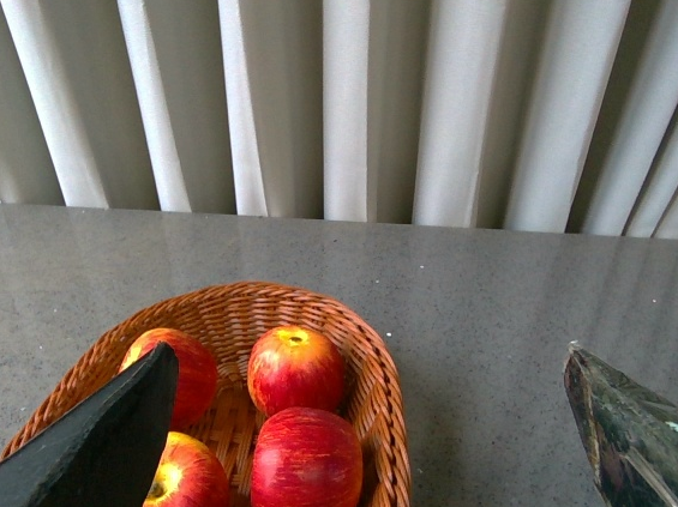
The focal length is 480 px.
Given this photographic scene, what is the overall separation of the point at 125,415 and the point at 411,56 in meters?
0.620

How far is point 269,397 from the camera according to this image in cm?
33.1

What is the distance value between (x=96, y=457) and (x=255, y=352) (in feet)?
0.946

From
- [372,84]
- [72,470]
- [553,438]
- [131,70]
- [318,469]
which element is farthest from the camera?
[131,70]

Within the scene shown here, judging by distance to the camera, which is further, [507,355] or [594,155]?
[594,155]

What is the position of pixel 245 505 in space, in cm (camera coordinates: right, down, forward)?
(-6.2, 16.6, 30.9)

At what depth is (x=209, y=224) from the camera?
0.696m

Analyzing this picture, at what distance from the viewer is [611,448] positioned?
0.084 m

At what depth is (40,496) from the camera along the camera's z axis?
0.059 meters

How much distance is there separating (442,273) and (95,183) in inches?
20.63

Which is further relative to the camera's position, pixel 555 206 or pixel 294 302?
pixel 555 206

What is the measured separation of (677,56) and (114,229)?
2.424 feet

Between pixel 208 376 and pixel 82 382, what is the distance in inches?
3.57

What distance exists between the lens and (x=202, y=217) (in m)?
0.720

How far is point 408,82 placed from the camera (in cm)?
63.1

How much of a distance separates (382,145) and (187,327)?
0.377m

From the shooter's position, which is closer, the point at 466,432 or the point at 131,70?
the point at 466,432

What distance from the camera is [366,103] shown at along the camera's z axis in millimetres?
602

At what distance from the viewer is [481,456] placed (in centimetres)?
36.4

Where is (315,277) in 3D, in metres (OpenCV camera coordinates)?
(-0.029, 0.029, 0.575)

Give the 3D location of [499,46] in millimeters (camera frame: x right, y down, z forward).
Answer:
(184, -238, 556)

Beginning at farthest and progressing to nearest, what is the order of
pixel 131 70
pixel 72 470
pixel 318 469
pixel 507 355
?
pixel 131 70 → pixel 507 355 → pixel 318 469 → pixel 72 470

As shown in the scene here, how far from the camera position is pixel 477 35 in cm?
54.8
